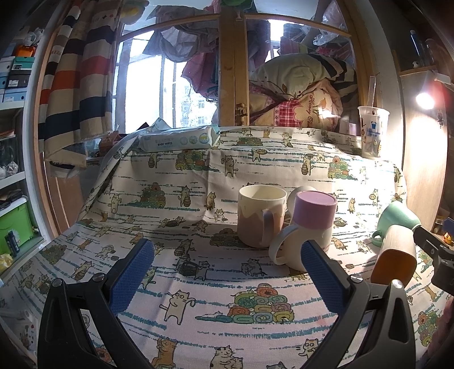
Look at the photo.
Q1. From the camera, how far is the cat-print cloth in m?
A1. 0.178

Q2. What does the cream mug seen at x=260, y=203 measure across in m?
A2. 0.076

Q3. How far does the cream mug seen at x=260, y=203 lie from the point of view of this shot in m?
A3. 0.255

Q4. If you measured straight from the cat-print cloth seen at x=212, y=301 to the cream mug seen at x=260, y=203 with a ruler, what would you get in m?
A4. 0.154

